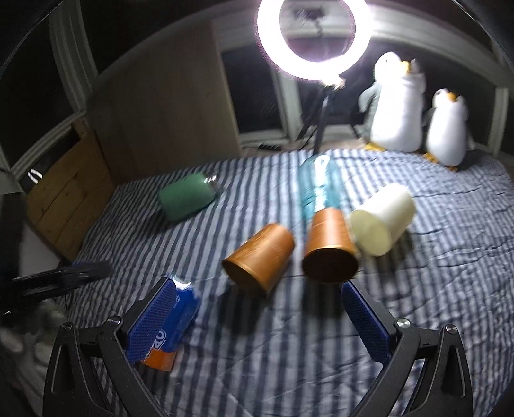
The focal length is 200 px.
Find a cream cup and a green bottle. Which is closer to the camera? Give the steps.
Cream cup: at (380, 223), depth: about 19.8 cm
Green bottle: at (188, 195), depth: about 35.5 cm
Depths: 19.8 < 35.5
Answer: cream cup
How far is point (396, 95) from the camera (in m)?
0.302
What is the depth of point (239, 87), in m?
0.473
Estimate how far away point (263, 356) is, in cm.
18.8
